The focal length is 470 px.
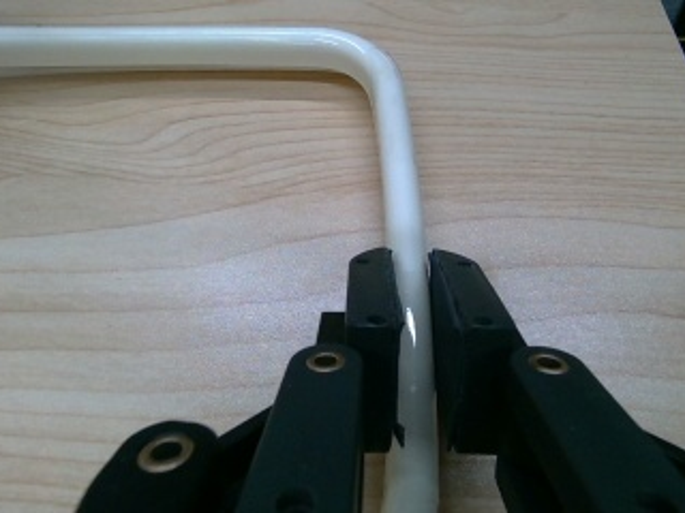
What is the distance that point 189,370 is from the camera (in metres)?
0.111

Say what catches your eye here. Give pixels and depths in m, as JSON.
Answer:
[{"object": "cream-coloured tube handle", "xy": [401, 201], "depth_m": 0.107}]

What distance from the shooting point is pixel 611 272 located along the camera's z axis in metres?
0.119

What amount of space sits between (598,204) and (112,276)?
0.136 m

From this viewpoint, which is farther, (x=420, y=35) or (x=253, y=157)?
(x=420, y=35)

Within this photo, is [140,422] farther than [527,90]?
No

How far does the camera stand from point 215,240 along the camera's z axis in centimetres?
12.9

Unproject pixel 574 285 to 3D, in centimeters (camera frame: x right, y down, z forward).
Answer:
(6.1, 0.8, 11.8)

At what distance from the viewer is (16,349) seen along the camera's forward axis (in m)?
0.116

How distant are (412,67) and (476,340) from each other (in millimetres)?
121

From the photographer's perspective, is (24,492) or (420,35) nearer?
(24,492)

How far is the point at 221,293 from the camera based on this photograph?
0.121 meters

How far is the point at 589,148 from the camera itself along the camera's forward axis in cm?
14.1

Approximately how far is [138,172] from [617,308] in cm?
14.0

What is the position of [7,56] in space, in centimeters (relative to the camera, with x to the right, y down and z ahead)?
(-11.2, -6.7, 16.2)

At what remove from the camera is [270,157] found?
0.472 feet

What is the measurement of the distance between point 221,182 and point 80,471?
8.0 cm

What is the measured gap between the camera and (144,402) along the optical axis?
108 millimetres
